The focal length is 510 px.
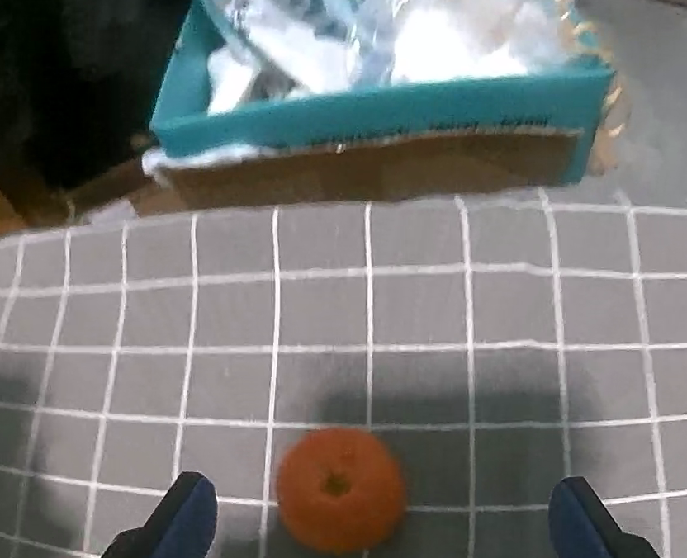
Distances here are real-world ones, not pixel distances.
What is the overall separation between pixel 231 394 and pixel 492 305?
0.115 meters

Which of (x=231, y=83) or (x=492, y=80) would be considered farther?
(x=231, y=83)

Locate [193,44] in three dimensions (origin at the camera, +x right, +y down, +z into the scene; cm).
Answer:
(-14.4, -22.7, 43.8)

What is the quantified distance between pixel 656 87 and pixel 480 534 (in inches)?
42.23

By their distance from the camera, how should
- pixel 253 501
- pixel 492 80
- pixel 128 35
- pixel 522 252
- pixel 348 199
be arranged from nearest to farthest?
pixel 253 501
pixel 522 252
pixel 492 80
pixel 348 199
pixel 128 35

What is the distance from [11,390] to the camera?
21.9 centimetres

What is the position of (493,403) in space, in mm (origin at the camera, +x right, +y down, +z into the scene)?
(58, 48, 189)

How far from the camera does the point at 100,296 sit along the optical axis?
23.8 cm

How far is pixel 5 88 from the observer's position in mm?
429

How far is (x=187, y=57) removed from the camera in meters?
0.425

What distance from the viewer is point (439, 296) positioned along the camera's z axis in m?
0.207

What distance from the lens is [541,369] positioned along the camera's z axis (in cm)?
19.2

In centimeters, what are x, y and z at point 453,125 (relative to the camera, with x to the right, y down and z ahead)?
(7.8, -11.5, 35.7)

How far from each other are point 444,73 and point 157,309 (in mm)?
268

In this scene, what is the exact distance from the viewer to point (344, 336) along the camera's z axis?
210 millimetres

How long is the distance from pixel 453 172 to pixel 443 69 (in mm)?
84

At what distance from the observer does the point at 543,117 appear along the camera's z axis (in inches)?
13.77

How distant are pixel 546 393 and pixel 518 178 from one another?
0.260 metres

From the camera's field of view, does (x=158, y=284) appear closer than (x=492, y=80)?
Yes

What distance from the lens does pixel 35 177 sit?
769 millimetres

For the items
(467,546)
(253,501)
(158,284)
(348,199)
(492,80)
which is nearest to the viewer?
(467,546)

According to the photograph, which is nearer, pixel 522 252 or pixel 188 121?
pixel 522 252

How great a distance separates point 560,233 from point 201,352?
16.6 centimetres
